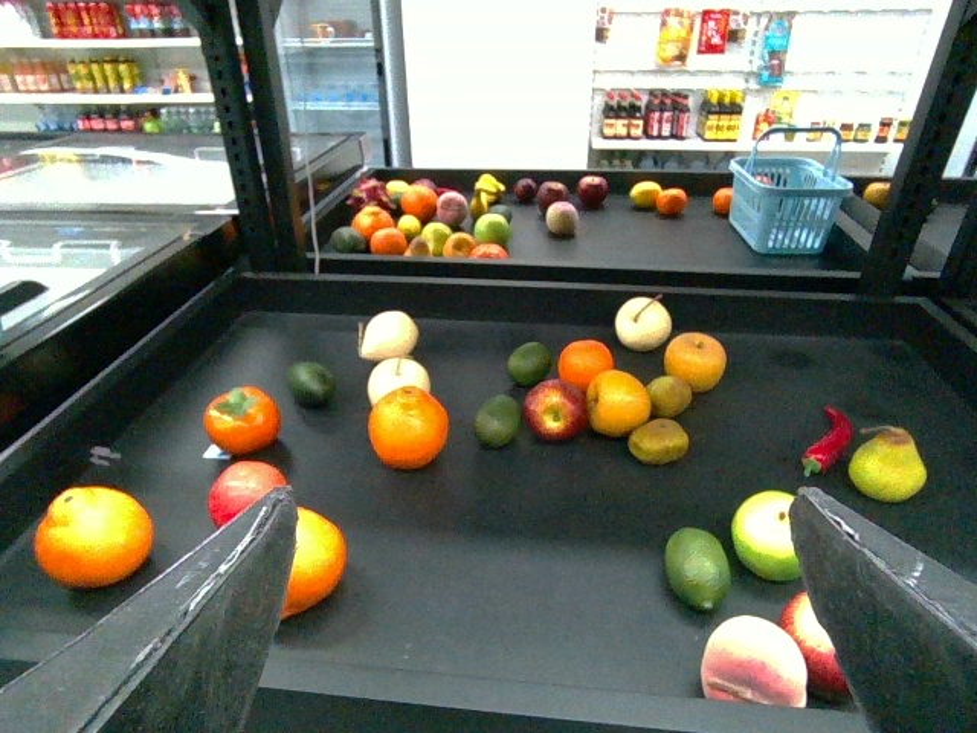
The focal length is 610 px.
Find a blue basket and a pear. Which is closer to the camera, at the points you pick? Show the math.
Blue basket: at (789, 203), depth ≈ 135.3 cm
Pear: at (889, 464), depth ≈ 64.4 cm
Comparison: 64.4 < 135.3
Closer: pear
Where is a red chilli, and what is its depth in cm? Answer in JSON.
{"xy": [829, 439], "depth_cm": 72.7}
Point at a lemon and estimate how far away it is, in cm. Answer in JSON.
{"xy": [646, 194], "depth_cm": 173.9}
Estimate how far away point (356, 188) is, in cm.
163.2
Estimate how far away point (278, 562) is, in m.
0.094
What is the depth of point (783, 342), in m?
0.995
